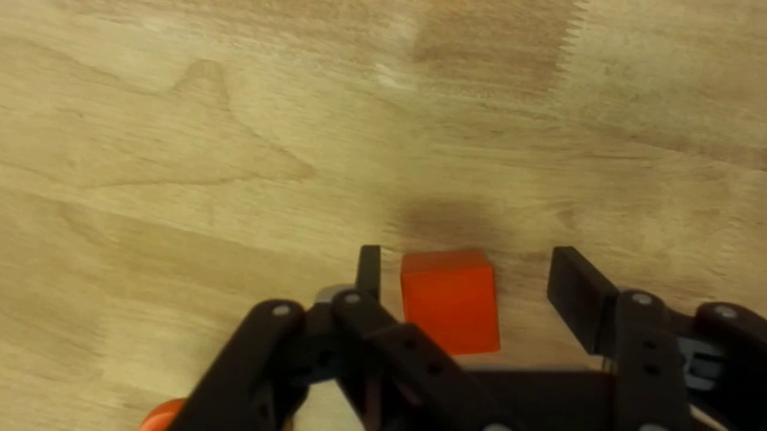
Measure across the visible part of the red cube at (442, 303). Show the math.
Real span: about 3.3 cm
Edges: (402, 307), (496, 299)
Span in pixels = sqrt((496 - 402)^2 + (307 - 299)^2) = 94 px
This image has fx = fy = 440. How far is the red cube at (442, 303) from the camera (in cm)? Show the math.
Distance = focal length * real span / span in pixels = 440 * 3.3 / 94 = 15.4 cm
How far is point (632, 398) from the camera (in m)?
0.076
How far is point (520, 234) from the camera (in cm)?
17.8
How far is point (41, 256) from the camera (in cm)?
19.2
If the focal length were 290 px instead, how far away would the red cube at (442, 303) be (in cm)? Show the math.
Distance = focal length * real span / span in pixels = 290 * 3.3 / 94 = 10.2 cm
